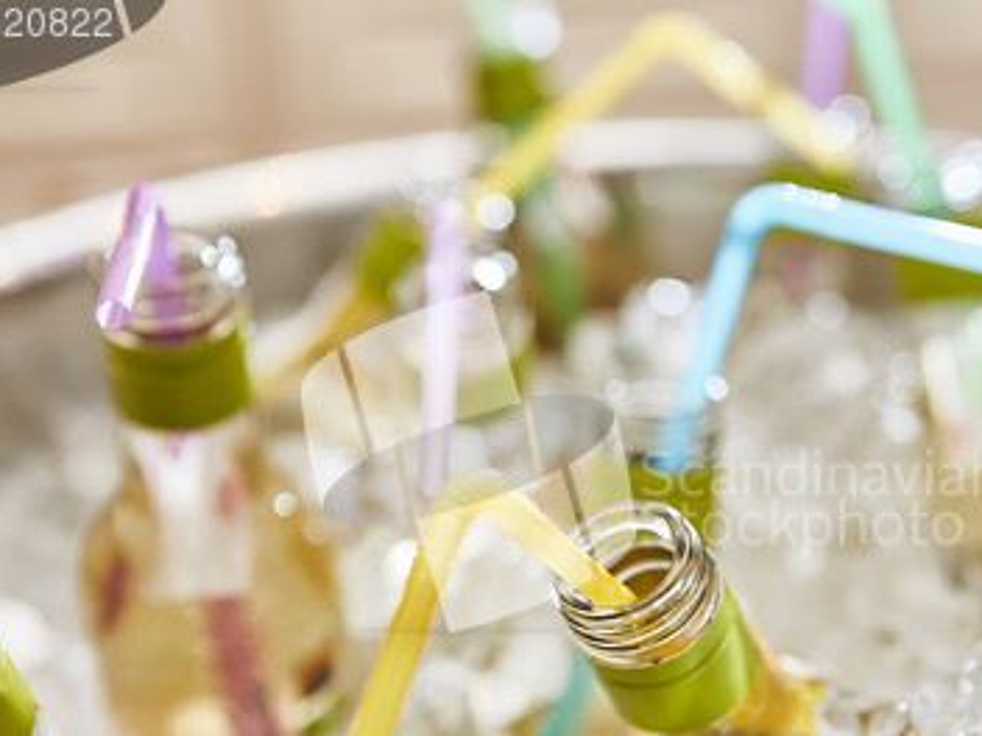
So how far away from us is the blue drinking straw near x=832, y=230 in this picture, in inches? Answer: 16.6 inches
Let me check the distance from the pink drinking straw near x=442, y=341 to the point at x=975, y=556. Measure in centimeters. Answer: 21.0 centimeters
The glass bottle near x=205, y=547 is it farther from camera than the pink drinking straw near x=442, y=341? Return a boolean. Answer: true
